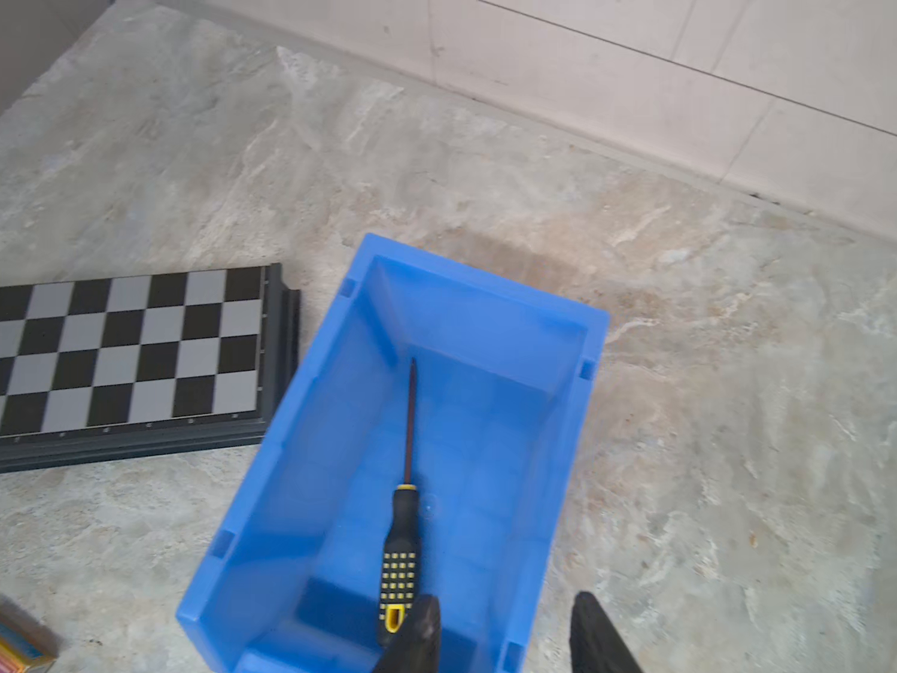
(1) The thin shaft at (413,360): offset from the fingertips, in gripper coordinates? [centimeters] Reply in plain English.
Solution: In the end effector's own frame, reaching the thin shaft at (413,360) takes a move of 7.9 cm to the left, 5.2 cm down and 23.3 cm forward.
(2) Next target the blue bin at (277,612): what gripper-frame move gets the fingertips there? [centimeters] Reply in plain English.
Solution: 14.4 cm to the left, 14.8 cm down and 9.7 cm forward, relative to the hand.
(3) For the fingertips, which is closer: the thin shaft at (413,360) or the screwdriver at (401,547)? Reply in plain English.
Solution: the screwdriver
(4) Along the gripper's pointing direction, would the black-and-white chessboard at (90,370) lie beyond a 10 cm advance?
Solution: Yes
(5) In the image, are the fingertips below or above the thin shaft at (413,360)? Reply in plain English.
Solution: The fingertips appear below the thin shaft at (413,360) in the image.
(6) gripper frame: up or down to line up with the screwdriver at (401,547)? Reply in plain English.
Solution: In the gripper's frame, pointing straight at the screwdriver at (401,547) requires the gripper to move down.
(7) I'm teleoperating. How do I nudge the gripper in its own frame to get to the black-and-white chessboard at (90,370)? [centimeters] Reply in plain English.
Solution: Using the gripper's own axes, the move from the fingertips to the black-and-white chessboard at (90,370) is 30.1 cm to the left, 4.0 cm down and 19.2 cm forward.
